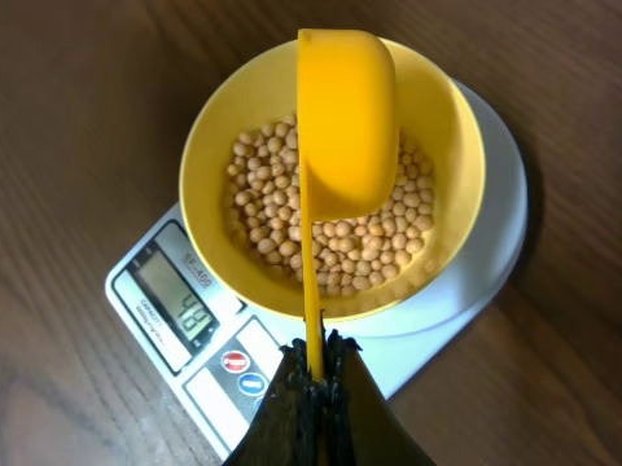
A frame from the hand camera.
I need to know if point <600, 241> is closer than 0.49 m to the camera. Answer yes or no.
yes
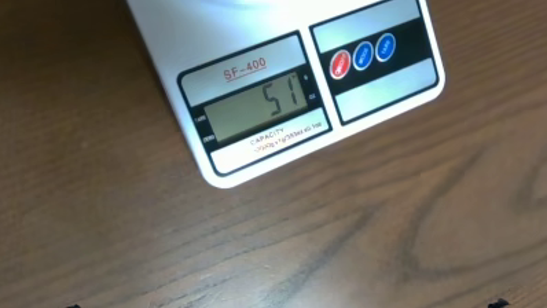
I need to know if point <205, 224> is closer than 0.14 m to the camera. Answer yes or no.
no
